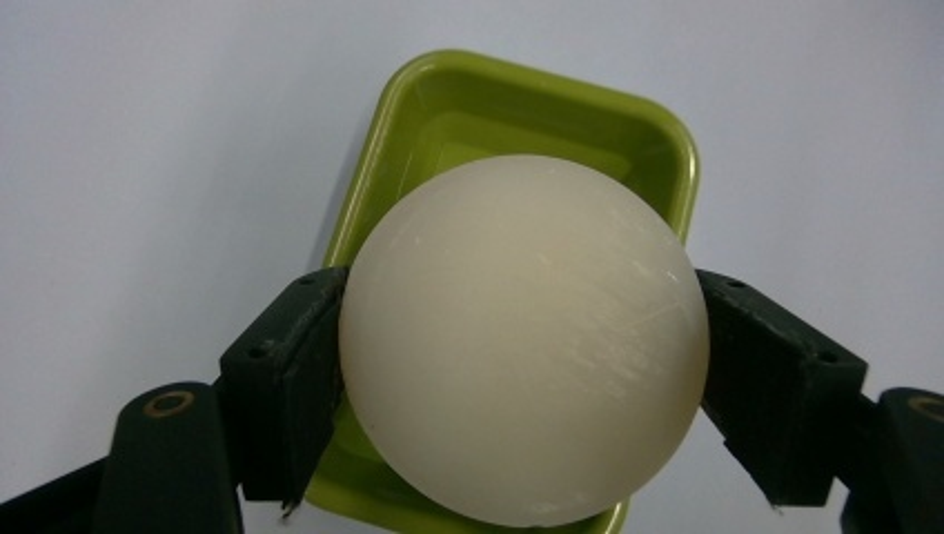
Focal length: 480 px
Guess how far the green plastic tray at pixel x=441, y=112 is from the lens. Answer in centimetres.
15.1 centimeters

